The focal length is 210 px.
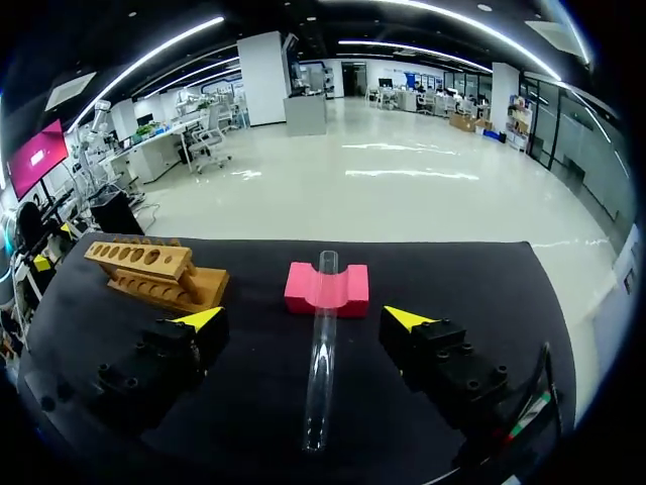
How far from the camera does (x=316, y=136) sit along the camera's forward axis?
340.6 cm

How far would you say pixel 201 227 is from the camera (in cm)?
168.2

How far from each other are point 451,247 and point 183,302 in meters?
0.37

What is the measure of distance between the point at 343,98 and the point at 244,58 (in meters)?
3.16

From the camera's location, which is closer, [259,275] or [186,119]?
[259,275]

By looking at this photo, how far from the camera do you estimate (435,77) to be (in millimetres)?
4497

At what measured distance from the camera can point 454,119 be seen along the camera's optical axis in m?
4.01

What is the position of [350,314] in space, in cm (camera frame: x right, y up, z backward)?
(4.1, -8.0, -20.3)

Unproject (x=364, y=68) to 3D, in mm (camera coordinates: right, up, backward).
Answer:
(1651, 5048, -4822)

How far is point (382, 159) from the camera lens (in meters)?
2.51

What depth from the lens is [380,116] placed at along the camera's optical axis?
438.8 centimetres

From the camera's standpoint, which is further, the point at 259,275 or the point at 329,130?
the point at 329,130

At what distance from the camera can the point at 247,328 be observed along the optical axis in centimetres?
20.4

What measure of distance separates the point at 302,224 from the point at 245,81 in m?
4.22

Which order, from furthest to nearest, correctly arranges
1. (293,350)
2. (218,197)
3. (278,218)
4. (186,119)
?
(186,119) → (218,197) → (278,218) → (293,350)

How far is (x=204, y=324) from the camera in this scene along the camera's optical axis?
81 mm

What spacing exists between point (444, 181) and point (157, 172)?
14.067 ft

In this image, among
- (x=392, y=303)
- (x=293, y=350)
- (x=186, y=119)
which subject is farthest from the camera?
(x=186, y=119)

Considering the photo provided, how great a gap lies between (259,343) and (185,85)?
23.985 ft

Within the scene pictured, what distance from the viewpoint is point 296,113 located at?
3205 millimetres

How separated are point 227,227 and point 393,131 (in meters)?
3.43

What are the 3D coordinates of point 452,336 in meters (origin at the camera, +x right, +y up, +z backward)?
(0.054, -0.039, -0.061)

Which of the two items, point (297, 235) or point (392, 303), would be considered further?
point (297, 235)
